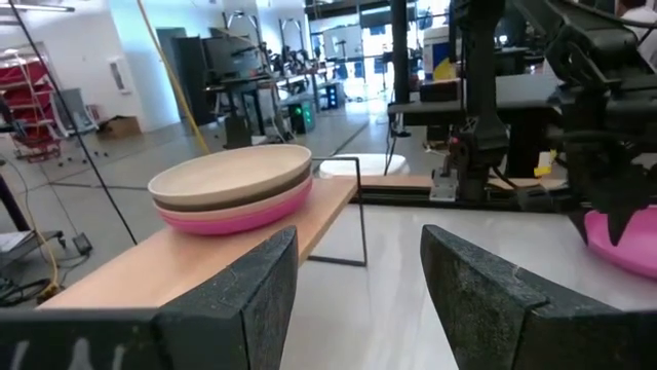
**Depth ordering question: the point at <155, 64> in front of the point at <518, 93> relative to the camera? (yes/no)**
No

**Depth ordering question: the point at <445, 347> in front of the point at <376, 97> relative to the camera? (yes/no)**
Yes

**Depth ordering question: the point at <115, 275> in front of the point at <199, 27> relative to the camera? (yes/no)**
Yes

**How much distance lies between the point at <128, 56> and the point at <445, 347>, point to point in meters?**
6.29

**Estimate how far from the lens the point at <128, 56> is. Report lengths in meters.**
5.20

